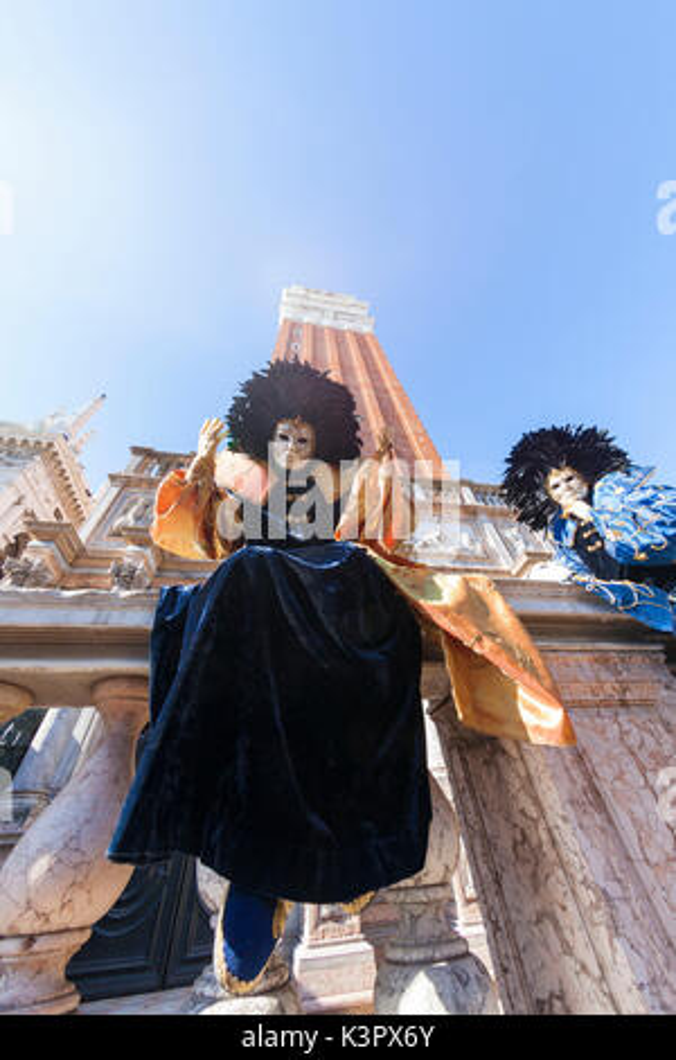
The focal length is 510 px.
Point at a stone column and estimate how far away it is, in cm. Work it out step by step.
Pixel: (431, 939)
Edges: (431, 1013), (433, 776)
Apparent size = sqrt((433 - 431)^2 + (1013 - 776)^2) = 237 px
True size ≈ 51.1 cm
Depth = focal length * true size / apparent size = 510 * 51.1 / 237 = 110.0 cm
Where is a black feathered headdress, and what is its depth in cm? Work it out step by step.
Pixel: (291, 404)
Edges: (233, 402), (357, 420)
Apparent size = sqrt((357 - 233)^2 + (420 - 402)^2) = 125 px
True size ≈ 52.8 cm
Depth = focal length * true size / apparent size = 510 * 52.8 / 125 = 215.4 cm
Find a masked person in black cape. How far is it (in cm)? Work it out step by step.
Pixel: (303, 668)
Edges: (248, 988), (316, 371)
Apparent size = sqrt((316 - 248)^2 + (988 - 371)^2) = 621 px
True size ≈ 134.5 cm
Depth = focal length * true size / apparent size = 510 * 134.5 / 621 = 110.5 cm
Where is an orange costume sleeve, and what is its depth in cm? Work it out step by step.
Pixel: (460, 621)
Edges: (354, 479), (553, 745)
Apparent size = sqrt((553 - 354)^2 + (745 - 479)^2) = 332 px
True size ≈ 76.2 cm
Depth = focal length * true size / apparent size = 510 * 76.2 / 332 = 117.1 cm
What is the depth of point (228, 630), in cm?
109.3
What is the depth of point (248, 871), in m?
0.911
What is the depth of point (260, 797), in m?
0.964
